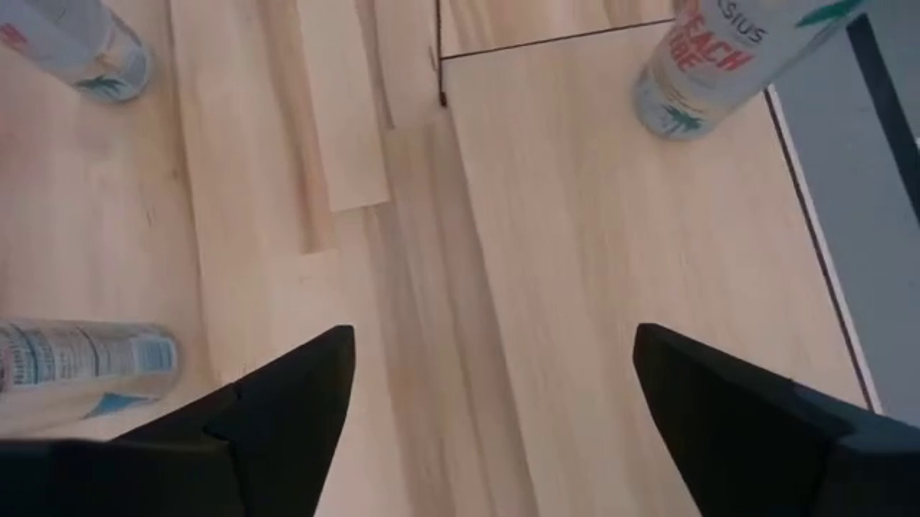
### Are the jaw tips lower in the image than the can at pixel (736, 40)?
yes

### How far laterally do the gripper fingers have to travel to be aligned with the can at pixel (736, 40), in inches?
4.4 in to the right

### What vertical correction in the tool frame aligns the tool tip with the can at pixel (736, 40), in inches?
3.0 in up

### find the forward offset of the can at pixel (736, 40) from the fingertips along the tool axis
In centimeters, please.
12.5 cm

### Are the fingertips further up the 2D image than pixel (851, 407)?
yes

